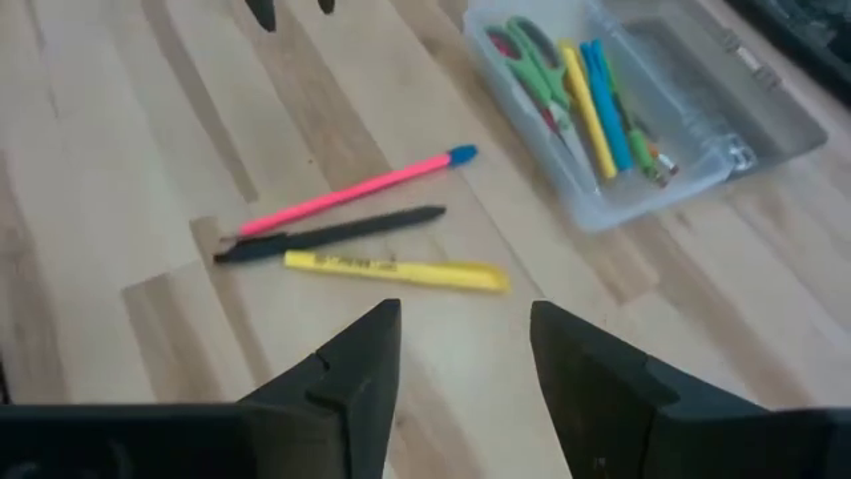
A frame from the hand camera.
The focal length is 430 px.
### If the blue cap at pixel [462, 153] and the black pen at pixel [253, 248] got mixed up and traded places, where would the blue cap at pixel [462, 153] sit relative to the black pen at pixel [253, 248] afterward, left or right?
Left

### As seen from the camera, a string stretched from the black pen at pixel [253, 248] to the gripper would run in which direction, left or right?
Right

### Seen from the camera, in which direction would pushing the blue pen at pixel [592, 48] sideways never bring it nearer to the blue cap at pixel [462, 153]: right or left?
Right

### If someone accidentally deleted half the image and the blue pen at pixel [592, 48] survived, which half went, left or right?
Left

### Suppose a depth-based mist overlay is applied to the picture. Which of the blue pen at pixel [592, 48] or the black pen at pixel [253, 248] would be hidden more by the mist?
The blue pen

